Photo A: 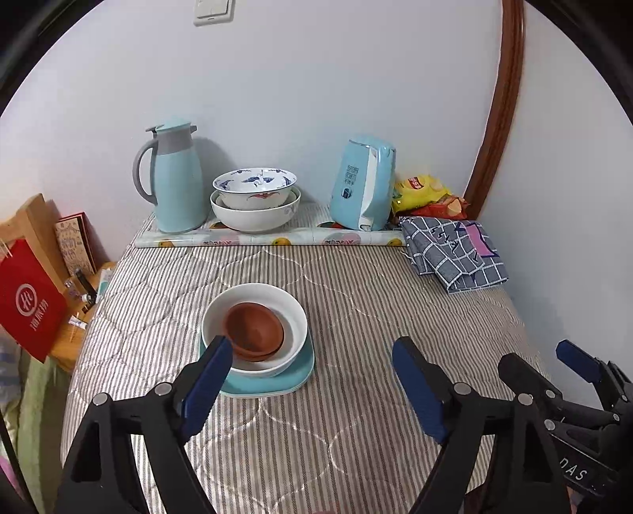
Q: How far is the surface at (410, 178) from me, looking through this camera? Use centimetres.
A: 58.8
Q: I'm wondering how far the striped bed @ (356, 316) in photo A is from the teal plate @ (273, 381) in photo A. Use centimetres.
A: 17.6
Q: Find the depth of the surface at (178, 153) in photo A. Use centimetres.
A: 38.3
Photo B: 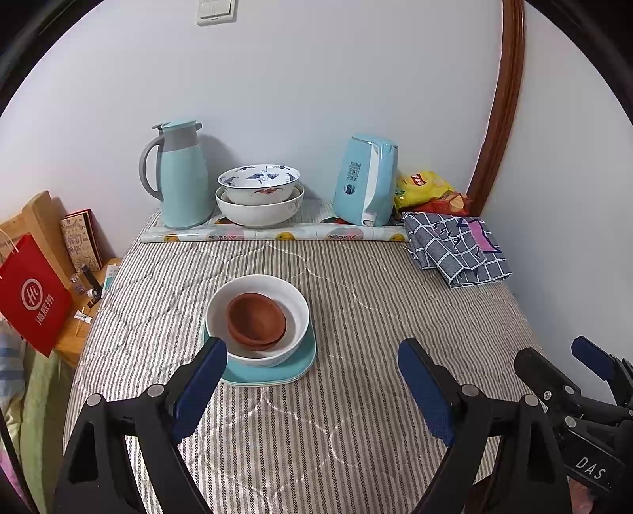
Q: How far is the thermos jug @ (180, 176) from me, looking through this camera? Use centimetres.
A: 41.7
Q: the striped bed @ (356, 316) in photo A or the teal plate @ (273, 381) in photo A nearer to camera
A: teal plate
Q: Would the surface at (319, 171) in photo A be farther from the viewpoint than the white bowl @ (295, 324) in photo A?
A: Yes.
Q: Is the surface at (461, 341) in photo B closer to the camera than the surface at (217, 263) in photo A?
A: Yes.
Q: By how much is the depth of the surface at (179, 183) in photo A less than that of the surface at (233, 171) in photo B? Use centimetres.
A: 10.0
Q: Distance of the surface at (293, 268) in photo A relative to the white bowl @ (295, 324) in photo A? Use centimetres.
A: 16.9
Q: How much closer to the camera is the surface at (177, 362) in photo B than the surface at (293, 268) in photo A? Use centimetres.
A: 15.9
